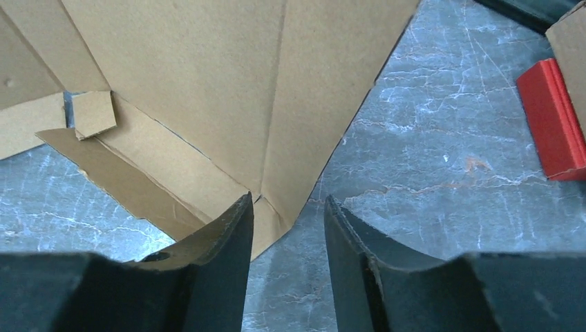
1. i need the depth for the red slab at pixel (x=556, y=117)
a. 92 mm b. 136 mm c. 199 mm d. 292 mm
c. 199 mm
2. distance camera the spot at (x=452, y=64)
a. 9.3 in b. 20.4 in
a. 9.3 in
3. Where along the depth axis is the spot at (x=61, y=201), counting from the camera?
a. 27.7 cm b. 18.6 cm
b. 18.6 cm
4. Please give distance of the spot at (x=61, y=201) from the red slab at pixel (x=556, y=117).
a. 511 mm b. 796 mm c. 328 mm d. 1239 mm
c. 328 mm
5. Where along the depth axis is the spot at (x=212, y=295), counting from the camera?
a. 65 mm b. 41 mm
a. 65 mm
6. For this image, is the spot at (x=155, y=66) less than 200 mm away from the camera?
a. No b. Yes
b. Yes
